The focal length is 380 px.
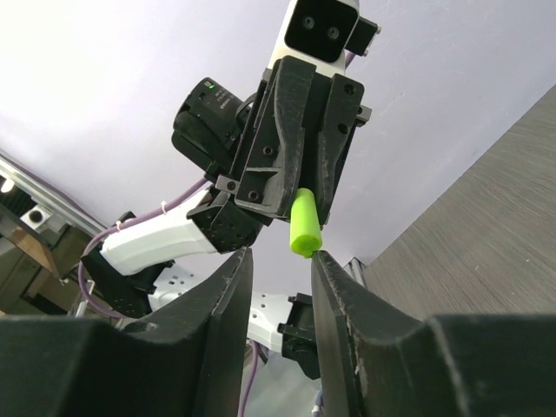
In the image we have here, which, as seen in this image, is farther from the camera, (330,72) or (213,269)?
(213,269)

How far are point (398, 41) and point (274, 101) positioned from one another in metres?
0.54

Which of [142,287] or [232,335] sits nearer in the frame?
[232,335]

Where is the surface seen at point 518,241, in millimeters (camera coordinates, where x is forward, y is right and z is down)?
(460, 301, 41)

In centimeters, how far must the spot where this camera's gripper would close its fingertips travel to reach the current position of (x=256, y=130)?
11.6

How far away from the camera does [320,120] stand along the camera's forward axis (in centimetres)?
22.7

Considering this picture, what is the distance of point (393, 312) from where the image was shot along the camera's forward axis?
83mm

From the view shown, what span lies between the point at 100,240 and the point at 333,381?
0.47 metres

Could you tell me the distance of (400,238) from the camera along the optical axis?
70.9 centimetres

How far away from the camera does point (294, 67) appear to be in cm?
23.0

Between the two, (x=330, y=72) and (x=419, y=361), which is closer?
(x=419, y=361)

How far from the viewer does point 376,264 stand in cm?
71.5

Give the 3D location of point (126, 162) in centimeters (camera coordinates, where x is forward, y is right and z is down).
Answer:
(75.3, -30.0, -9.0)

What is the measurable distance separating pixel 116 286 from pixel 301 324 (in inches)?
9.82

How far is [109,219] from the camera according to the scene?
0.79 m

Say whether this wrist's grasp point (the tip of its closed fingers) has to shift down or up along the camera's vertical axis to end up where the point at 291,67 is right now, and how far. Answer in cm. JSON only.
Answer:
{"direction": "up", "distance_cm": 10.6}

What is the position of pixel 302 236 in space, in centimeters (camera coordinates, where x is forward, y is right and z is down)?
(14.0, 0.9, 1.1)

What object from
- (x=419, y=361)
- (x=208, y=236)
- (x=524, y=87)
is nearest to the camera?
(x=419, y=361)

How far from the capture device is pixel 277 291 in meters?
0.84

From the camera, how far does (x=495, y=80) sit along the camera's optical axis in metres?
0.67

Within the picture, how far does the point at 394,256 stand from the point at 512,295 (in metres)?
0.27

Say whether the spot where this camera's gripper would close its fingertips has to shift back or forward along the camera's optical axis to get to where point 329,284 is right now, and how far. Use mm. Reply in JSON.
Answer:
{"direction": "back", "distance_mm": 47}

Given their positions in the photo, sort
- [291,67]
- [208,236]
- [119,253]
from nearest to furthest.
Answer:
[291,67] → [208,236] → [119,253]

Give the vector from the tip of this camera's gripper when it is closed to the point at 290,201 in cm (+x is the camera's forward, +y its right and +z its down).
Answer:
(2.0, 0.5, -2.3)

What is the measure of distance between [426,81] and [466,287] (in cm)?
38.9

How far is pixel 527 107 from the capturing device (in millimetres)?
680

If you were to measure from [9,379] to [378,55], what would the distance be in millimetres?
725
